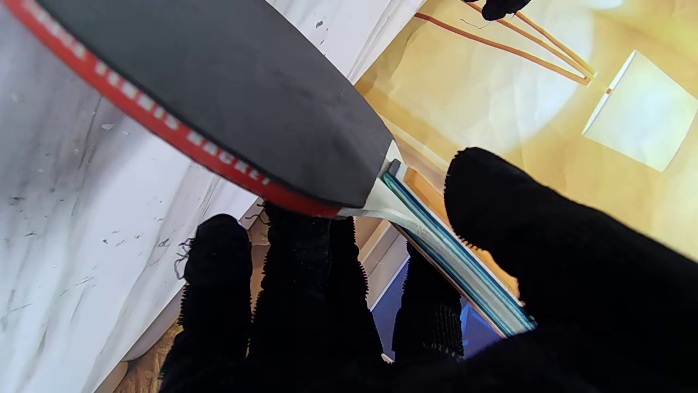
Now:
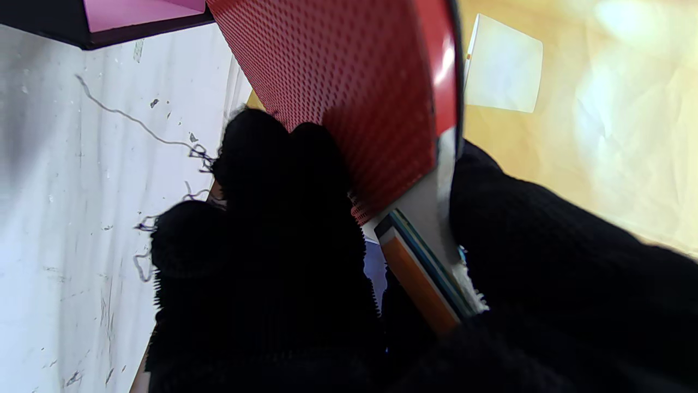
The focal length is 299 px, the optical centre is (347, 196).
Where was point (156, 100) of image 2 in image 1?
[321, 22]
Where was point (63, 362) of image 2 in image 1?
[165, 224]
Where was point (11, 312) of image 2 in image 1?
[159, 155]
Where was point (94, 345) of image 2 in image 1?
[187, 223]
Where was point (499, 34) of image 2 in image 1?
[650, 79]
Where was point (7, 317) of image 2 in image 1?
[155, 158]
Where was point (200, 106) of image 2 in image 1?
[342, 47]
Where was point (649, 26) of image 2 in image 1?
out of view
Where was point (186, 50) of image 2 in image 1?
out of view
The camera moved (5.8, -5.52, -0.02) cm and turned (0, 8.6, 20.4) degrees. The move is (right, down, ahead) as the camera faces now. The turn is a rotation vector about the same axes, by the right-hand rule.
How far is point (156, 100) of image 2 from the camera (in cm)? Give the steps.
In image 1: (321, 22)
Lens distortion: small
With the camera's turn undone = (321, 22) rotated by (0, -8.6, -20.4) degrees = (213, 44)
Shift in x = 213 − 156 = 57 px
Pixels from centre = 213 − 347 = -134 px
Depth = (focal length × move right − pixels from centre × move ahead) / shift = (299 × 5.8 − (-134) × (-0.02)) / 57 = (1734.2 − 2.68) / 57 = 1731.52 / 57 = 30.4 cm
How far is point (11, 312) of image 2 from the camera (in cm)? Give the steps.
In image 1: (159, 155)
Lens distortion: too large to triangulate
Depth by eye ≈ 20.4 cm
